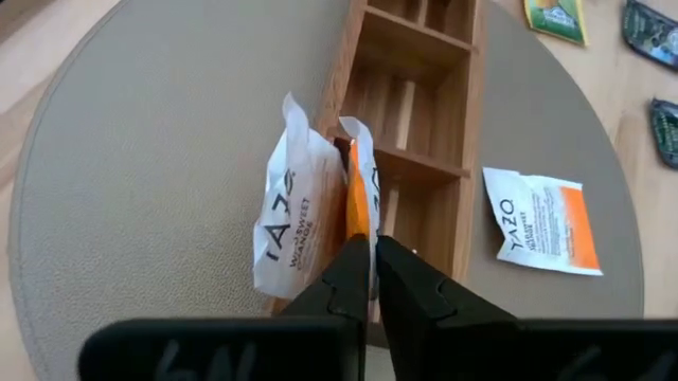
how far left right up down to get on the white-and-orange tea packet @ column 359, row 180 left 0.5 cm; up 2.4 cm
